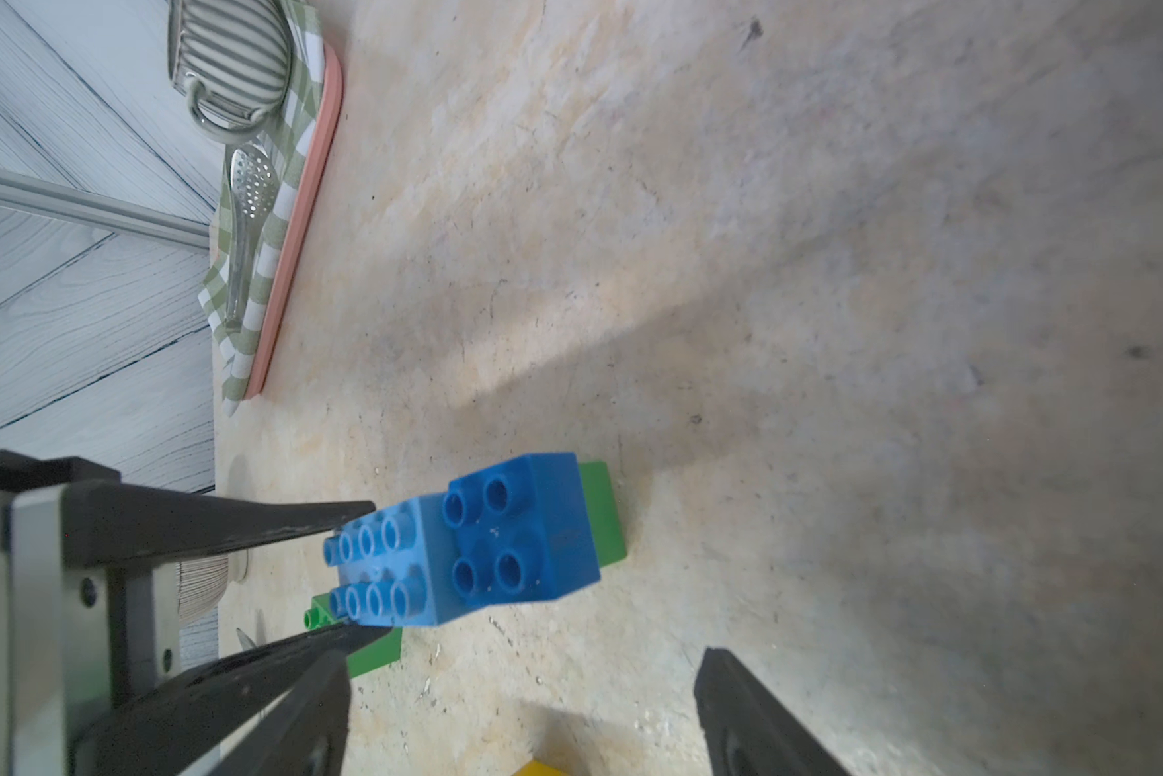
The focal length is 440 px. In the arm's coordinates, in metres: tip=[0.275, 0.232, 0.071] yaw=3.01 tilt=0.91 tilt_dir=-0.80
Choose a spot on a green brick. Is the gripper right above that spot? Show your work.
Green brick: at (603, 512)
Going straight down, the gripper lands at: (671, 589)
Error right in the picture ≈ -0.020 m
Error up in the picture ≈ 0.020 m
Picture right, in the arm's axes = (cos(yaw), sin(yaw)) = (cos(3.01), sin(3.01)) = (-0.991, 0.131)
Picture up, in the arm's axes = (-sin(yaw), cos(yaw)) = (-0.131, -0.991)
Move = error right × picture right + error up × picture up = -0.020 × (-0.991, 0.131) + 0.020 × (-0.131, -0.991) = (0.017, -0.022) m
Target = tip + move = (0.275, 0.232) + (0.017, -0.022) = (0.292, 0.210) m
Distance to move = √(0.017² + (-0.022)²) = 0.028 m
Lined up (within 0.02 m)? 0.028 ≥ 0.02, so no
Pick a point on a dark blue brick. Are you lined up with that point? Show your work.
Dark blue brick: at (520, 534)
Going straight down, the gripper lands at: (671, 589)
Error right in the picture ≈ -0.012 m
Error up in the picture ≈ 0.021 m
Picture right, in the arm's axes = (cos(yaw), sin(yaw)) = (cos(3.01), sin(3.01)) = (-0.991, 0.131)
Picture up, in the arm's axes = (-sin(yaw), cos(yaw)) = (-0.131, -0.991)
Move = error right × picture right + error up × picture up = -0.012 × (-0.991, 0.131) + 0.021 × (-0.131, -0.991) = (0.009, -0.022) m
Target = tip + move = (0.275, 0.232) + (0.009, -0.022) = (0.284, 0.210) m
Distance to move = √(0.009² + (-0.022)²) = 0.024 m
Lined up (within 0.02 m)? 0.024 ≥ 0.02, so no
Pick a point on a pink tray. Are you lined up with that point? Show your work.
Pink tray: at (307, 191)
Going straight down, the gripper lands at: (671, 589)
Error right in the picture ≈ -0.288 m
Error up in the picture ≈ 0.212 m
Picture right, in the arm's axes = (cos(yaw), sin(yaw)) = (cos(3.01), sin(3.01)) = (-0.991, 0.131)
Picture up, in the arm's axes = (-sin(yaw), cos(yaw)) = (-0.131, -0.991)
Move = error right × picture right + error up × picture up = -0.288 × (-0.991, 0.131) + 0.212 × (-0.131, -0.991) = (0.258, -0.248) m
Target = tip + move = (0.275, 0.232) + (0.258, -0.248) = (0.533, -0.016) m
Distance to move = √(0.258² + (-0.248)²) = 0.358 m
Lined up (within 0.02 m)? 0.358 ≥ 0.02, so no
